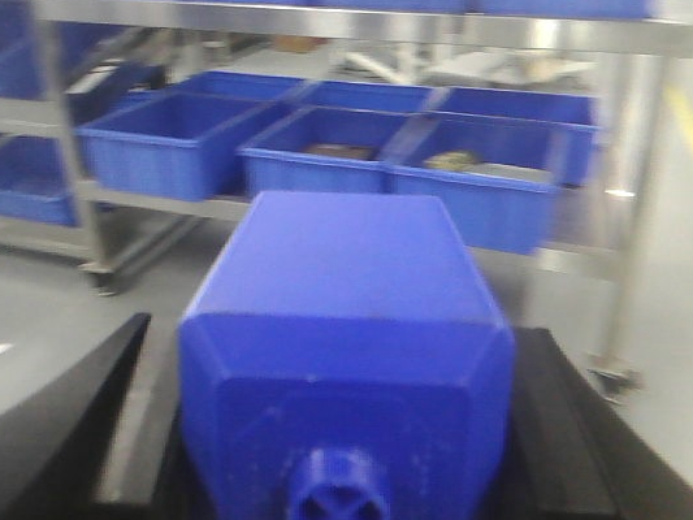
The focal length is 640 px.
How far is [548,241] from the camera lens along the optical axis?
4.836ft

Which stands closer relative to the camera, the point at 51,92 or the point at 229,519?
the point at 229,519

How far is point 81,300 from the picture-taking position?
2.039 metres

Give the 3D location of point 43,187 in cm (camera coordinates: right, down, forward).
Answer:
(-104.0, -24.8, 219.9)

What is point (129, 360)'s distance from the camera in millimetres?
101

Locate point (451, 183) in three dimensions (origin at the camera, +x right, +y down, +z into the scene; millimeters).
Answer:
(223, -161, 1368)

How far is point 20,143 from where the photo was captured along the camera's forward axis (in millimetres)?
2262

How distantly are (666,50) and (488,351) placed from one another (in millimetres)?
1264

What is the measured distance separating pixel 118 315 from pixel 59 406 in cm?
200.1

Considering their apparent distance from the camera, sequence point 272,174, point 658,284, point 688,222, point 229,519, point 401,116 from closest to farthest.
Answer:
point 229,519, point 272,174, point 401,116, point 658,284, point 688,222

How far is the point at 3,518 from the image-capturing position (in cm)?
6.2

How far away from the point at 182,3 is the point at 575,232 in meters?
1.043

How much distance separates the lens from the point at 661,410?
1586 mm

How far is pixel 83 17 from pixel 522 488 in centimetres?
171.4

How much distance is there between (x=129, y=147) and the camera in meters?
1.636

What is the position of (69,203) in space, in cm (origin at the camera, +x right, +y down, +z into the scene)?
(-86.4, -17.7, 200.1)

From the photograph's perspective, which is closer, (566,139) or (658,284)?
(566,139)

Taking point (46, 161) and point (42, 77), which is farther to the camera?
point (46, 161)

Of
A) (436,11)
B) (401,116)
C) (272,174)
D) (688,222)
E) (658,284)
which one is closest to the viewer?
(436,11)

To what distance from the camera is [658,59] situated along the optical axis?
1.158 m

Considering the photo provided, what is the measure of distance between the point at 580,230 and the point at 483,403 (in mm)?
1549

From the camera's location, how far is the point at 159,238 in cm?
231.0
